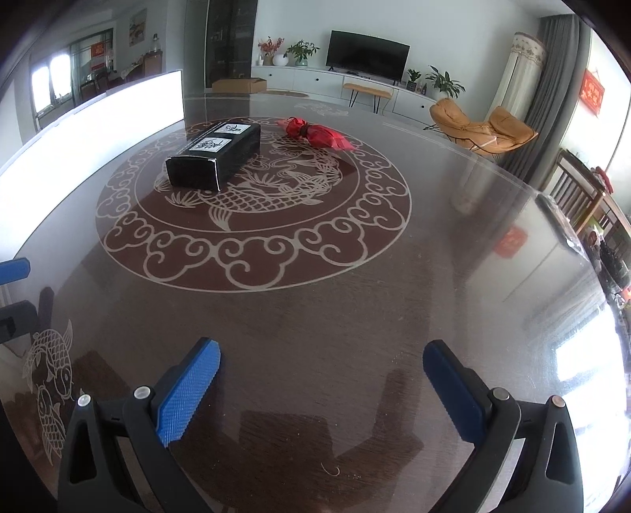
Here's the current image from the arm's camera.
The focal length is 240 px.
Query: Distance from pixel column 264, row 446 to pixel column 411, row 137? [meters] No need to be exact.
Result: 0.47 m
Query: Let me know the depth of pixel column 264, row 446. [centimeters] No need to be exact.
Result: 8 cm
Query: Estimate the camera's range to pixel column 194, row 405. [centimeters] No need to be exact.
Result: 7 cm
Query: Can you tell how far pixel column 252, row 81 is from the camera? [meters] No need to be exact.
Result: 2.07 m
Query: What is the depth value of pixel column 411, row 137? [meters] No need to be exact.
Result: 0.37 m
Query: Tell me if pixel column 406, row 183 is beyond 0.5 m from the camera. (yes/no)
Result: No
